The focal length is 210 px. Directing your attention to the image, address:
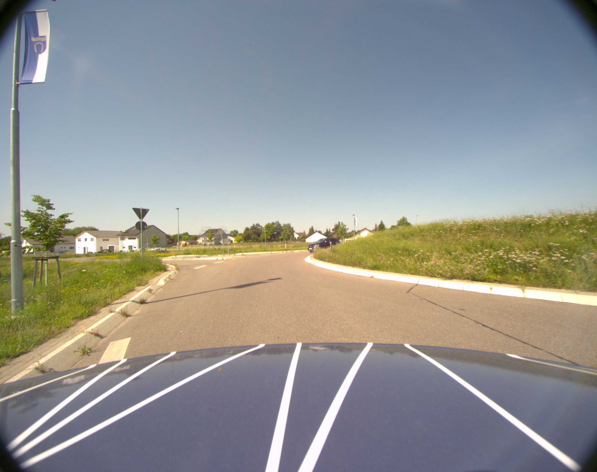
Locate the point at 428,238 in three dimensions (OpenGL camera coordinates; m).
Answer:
(6.62, -0.03, -10.79)

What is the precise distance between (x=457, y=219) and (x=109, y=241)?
318 feet

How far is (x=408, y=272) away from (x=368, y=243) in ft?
17.2

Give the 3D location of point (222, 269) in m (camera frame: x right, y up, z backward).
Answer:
(-4.39, -1.78, -11.94)

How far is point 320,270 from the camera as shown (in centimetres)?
1023

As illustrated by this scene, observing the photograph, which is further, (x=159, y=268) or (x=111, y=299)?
(x=159, y=268)

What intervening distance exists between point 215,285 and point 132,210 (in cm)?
873

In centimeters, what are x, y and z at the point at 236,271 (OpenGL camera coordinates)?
(-328, -173, -1085)

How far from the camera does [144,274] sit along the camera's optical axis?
9.12 meters

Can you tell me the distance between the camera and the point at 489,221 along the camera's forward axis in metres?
9.58

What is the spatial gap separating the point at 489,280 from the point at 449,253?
2.14 meters

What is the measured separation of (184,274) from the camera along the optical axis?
1090 cm

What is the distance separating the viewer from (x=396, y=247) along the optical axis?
901 centimetres

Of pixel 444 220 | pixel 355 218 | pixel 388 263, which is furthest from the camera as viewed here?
pixel 355 218

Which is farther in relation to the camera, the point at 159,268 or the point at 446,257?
the point at 159,268

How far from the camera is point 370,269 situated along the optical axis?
807cm

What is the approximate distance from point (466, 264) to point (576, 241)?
4.17 meters

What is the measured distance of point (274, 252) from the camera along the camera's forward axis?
27.1m

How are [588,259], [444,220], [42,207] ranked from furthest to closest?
[444,220], [42,207], [588,259]

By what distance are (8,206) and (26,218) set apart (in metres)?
7.55

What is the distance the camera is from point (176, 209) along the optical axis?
29.1 meters

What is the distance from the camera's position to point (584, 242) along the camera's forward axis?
568 cm

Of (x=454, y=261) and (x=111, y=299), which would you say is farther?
(x=454, y=261)
